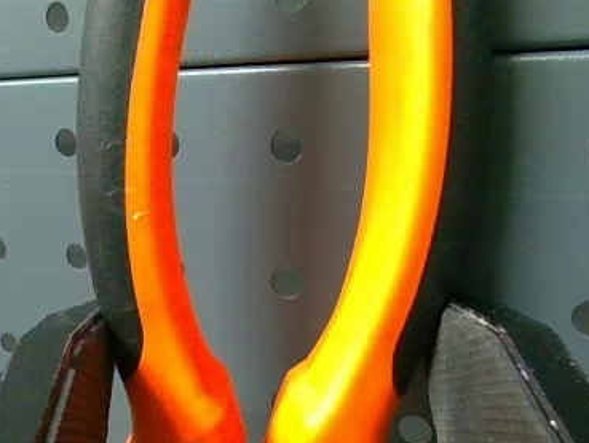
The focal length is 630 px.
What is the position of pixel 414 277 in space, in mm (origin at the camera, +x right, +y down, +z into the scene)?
(15, 7, 83)

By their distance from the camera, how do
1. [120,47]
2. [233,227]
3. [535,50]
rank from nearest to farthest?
1. [120,47]
2. [535,50]
3. [233,227]

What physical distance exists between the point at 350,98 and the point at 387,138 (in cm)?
2.5

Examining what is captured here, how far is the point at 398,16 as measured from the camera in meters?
0.08

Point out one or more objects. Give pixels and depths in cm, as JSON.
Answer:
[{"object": "orange-handled pliers", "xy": [162, 264], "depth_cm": 8.0}]

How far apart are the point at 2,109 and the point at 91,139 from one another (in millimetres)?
69

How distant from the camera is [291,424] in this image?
84 mm

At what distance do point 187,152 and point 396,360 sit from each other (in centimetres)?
5.9

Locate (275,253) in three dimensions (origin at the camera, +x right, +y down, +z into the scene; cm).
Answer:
(-0.4, 0.6, 11.8)

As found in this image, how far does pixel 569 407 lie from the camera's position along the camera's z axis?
0.07 metres

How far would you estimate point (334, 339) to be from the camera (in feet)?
0.28

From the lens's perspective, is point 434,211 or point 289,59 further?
point 289,59

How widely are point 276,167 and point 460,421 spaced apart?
0.05m

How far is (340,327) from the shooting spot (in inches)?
3.33

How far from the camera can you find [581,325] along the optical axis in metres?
0.10

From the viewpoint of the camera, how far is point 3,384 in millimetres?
67

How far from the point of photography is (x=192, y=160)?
0.396ft
